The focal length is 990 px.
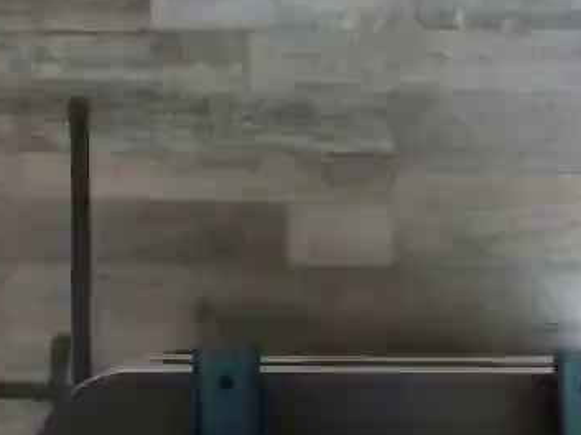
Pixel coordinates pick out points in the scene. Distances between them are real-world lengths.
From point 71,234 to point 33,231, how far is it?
38 millimetres

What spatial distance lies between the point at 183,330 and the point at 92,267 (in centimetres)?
11.0

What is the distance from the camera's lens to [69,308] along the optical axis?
100.5 cm

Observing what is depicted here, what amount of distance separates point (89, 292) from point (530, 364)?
0.487m

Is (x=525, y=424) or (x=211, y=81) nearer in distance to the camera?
(x=525, y=424)

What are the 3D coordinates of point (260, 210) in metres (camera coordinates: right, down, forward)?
(-0.030, -0.007, 0.993)

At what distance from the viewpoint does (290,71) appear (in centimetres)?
99.3

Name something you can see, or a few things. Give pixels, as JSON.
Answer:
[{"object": "black cable", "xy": [78, 238]}]

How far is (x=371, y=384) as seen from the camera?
26.11 inches

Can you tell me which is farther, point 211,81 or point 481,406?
point 211,81

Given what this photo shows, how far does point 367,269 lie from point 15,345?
360 mm

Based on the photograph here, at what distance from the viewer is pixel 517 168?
97.5 centimetres

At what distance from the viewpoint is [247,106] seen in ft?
3.267

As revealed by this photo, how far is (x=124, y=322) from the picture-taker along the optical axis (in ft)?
3.285

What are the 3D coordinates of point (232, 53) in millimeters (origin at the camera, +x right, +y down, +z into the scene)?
(-58, -164, 998)

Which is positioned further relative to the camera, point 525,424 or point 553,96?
point 553,96

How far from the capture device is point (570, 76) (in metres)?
0.974

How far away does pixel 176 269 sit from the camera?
998 mm
